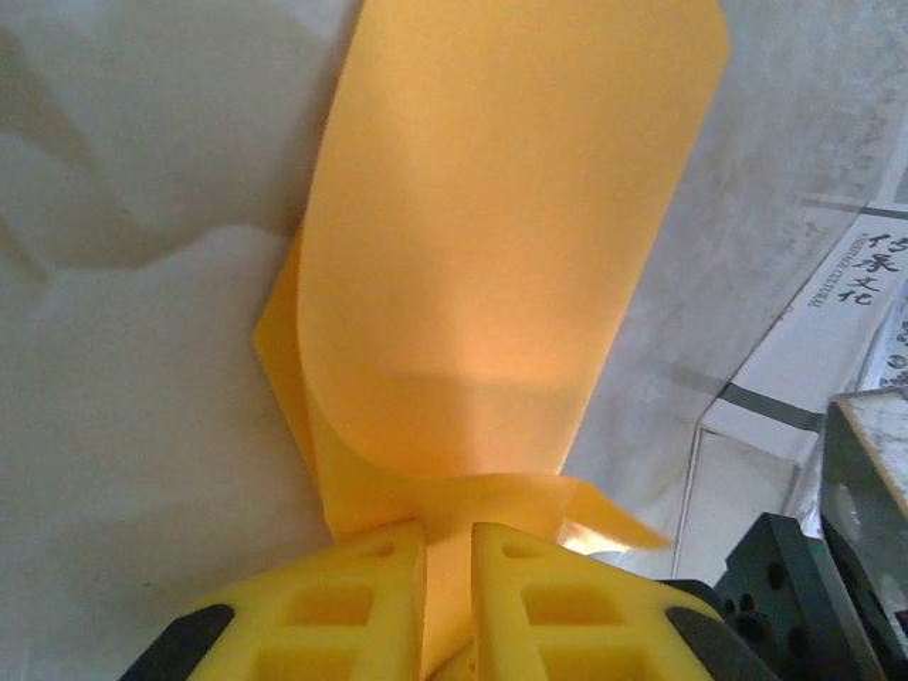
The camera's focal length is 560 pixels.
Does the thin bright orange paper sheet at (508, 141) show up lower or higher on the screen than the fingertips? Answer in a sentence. In the image, the thin bright orange paper sheet at (508, 141) appears higher than the fingertips.
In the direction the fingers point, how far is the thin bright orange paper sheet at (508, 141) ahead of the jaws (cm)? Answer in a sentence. In the gripper's forward direction, the gap from the tips to the thin bright orange paper sheet measures 2.6 cm.
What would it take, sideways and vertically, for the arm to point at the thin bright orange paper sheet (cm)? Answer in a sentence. Pointing the fingers straight at the thin bright orange paper sheet calls for a shift of 0.9 cm to the right and 6.2 cm up.
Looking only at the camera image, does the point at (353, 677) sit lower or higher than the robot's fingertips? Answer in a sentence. The point at (353, 677) is lower in the camera image.
